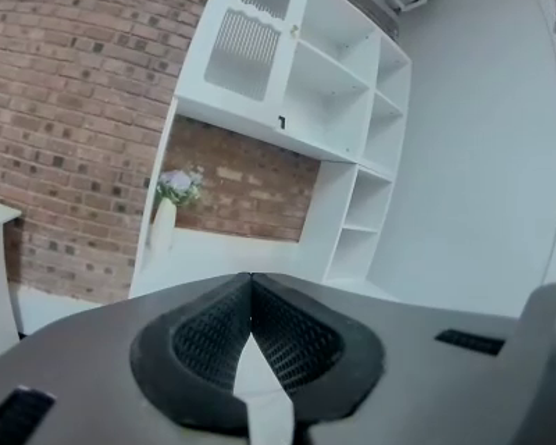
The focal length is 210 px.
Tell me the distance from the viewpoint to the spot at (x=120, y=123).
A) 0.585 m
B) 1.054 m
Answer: A
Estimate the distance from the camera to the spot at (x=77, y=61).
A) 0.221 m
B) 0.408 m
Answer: B
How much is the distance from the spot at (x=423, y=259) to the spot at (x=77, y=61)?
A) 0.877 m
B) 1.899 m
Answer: B
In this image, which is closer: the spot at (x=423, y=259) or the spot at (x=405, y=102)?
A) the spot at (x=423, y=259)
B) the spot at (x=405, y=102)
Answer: B
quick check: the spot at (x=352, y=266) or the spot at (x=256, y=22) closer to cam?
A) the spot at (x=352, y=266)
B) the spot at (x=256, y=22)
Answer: B
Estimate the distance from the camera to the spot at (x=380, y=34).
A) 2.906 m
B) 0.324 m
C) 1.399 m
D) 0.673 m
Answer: D
